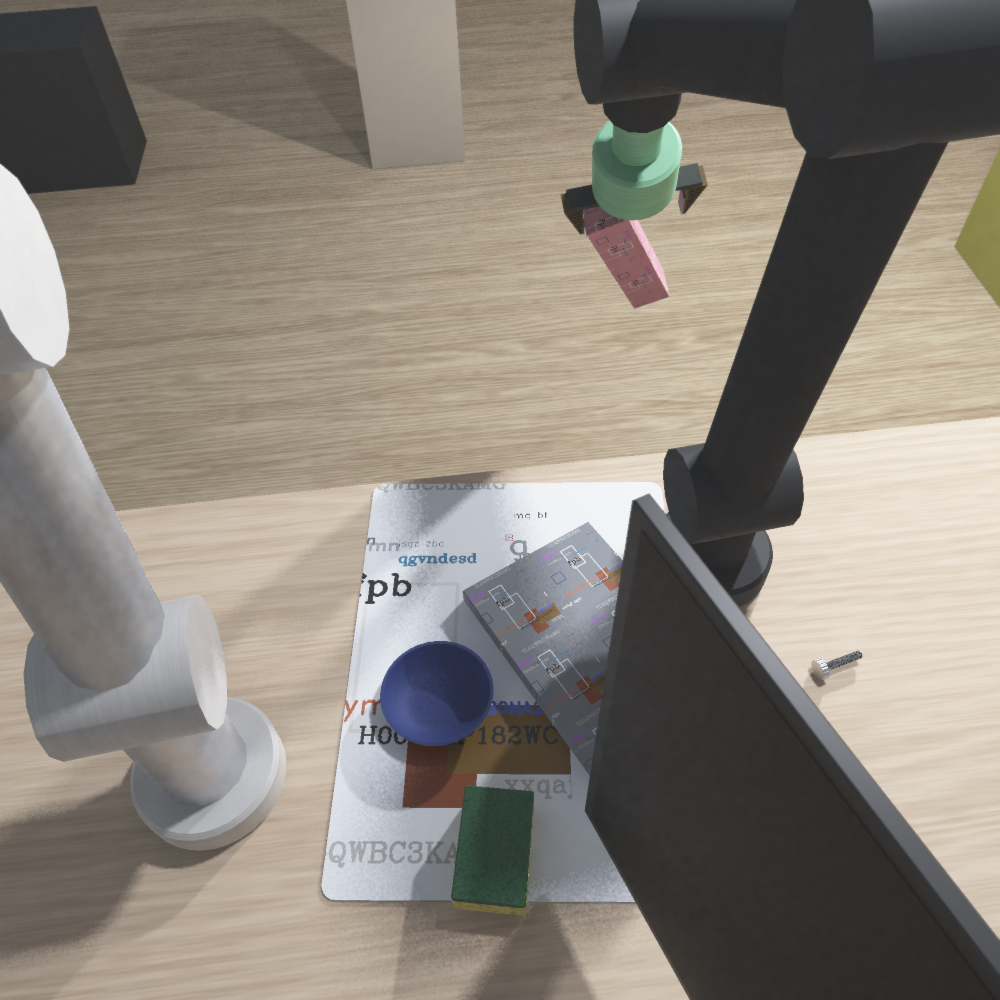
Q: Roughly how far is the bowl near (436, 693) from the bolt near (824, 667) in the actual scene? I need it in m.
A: 0.351
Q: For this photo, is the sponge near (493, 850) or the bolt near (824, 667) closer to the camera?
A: sponge
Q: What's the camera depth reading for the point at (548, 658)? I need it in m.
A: 0.779
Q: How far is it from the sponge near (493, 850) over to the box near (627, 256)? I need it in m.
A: 0.626
